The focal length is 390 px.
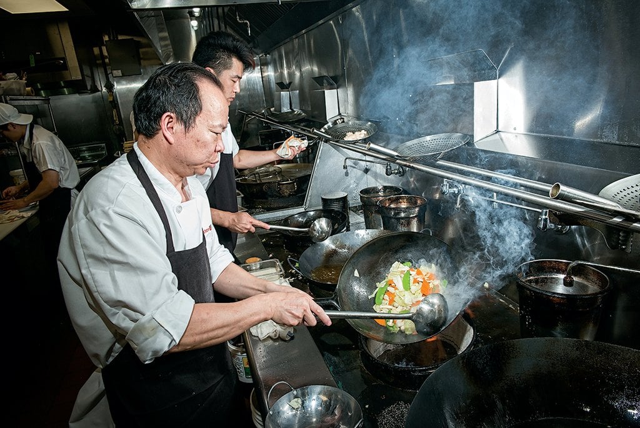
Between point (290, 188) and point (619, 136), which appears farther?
point (290, 188)

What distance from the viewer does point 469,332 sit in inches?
74.4

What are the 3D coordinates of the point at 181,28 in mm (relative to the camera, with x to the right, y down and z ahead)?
(-2986, -3996, 8406)

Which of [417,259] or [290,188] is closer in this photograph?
[417,259]

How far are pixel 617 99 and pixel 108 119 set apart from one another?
486 inches

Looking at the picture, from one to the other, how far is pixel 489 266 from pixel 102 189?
230cm

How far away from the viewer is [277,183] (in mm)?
4223

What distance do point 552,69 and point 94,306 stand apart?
2.55 meters

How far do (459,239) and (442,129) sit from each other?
0.93 meters

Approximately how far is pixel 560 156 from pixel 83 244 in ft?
7.30

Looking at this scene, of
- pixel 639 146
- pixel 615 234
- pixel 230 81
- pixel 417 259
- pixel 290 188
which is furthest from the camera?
pixel 290 188

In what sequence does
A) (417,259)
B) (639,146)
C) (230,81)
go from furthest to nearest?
(230,81) > (417,259) > (639,146)

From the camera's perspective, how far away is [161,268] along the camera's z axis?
1.42 m

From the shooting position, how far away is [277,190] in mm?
4262

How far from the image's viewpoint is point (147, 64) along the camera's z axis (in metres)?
11.1

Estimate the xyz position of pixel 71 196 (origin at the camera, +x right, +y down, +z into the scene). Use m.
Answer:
(-3.76, -0.26, 5.90)

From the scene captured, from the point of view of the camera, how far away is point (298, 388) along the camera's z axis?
167cm

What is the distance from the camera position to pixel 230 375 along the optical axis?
212cm

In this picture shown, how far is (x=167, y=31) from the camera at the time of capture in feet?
22.1

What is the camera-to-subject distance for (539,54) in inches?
87.3

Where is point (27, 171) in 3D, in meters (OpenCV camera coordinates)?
(-4.68, -0.68, 6.23)

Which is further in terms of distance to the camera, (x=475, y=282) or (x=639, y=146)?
(x=475, y=282)

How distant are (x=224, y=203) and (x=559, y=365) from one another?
2.66m
